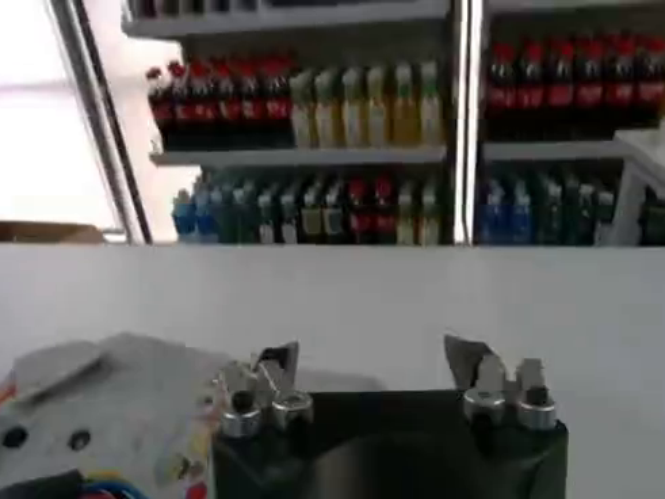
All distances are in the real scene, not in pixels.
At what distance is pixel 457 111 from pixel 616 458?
0.93 meters

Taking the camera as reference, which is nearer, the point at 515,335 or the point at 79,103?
the point at 515,335

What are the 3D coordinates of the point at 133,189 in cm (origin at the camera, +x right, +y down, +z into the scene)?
(-59.4, -18.0, 138.7)

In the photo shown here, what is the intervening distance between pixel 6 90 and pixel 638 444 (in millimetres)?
2696

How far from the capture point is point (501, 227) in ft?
4.12

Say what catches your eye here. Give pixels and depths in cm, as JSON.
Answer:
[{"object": "shirt", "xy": [88, 406], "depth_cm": 34.2}]

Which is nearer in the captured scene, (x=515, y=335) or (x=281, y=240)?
(x=515, y=335)

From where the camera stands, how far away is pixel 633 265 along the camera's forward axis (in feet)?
1.52

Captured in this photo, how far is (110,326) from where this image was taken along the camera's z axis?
456 mm

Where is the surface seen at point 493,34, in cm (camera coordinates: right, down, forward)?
(48.6, -64.5, 132.3)

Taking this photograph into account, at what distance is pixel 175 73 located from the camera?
4.480ft

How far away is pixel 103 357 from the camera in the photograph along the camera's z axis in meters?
0.38

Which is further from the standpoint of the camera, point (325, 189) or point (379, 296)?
point (325, 189)

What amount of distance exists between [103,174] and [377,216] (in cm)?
152.8

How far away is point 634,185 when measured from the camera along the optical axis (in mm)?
964

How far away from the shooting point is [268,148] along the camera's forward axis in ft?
4.37

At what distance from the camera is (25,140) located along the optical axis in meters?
2.28

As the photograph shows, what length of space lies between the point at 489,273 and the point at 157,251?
1.384 feet
